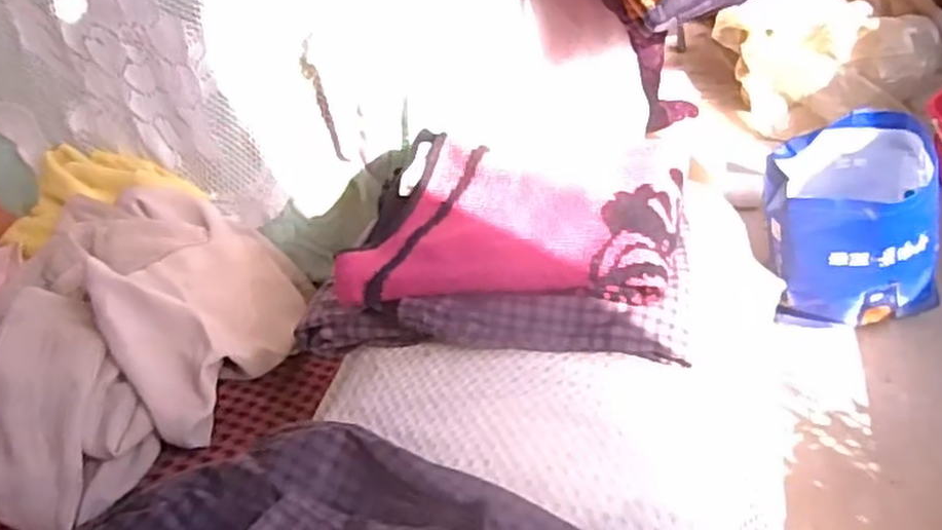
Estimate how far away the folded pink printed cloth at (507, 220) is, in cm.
65.7
